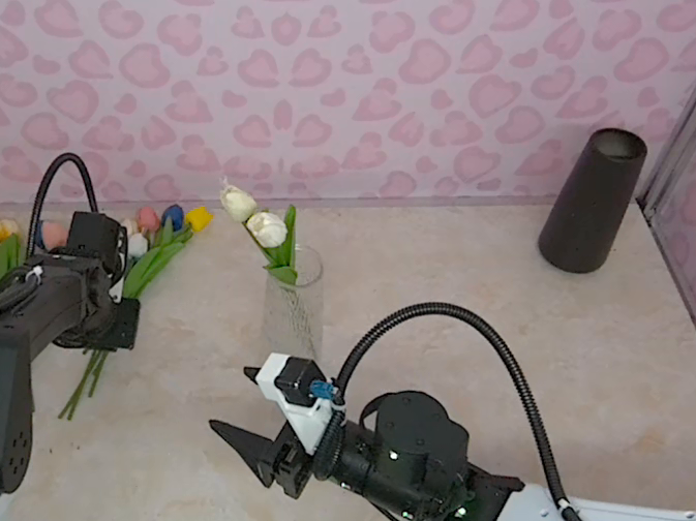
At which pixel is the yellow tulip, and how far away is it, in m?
(194, 222), 1.176 m
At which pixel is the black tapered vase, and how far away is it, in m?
(583, 222), 1.100 m
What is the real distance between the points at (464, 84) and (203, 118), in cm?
37.8
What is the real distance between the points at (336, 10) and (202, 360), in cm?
49.7
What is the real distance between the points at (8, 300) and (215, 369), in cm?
41.4
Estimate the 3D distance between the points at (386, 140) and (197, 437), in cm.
53.3
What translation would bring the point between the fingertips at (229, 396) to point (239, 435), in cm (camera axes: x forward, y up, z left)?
-5.1, -2.7, -1.0
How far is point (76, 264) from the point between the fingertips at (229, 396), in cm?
20.4
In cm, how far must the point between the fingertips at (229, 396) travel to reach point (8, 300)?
22.6
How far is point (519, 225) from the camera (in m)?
1.211
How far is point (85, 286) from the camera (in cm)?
77.9
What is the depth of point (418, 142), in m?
1.178
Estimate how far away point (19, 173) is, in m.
1.208
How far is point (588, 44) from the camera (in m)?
1.057
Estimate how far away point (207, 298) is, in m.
1.115
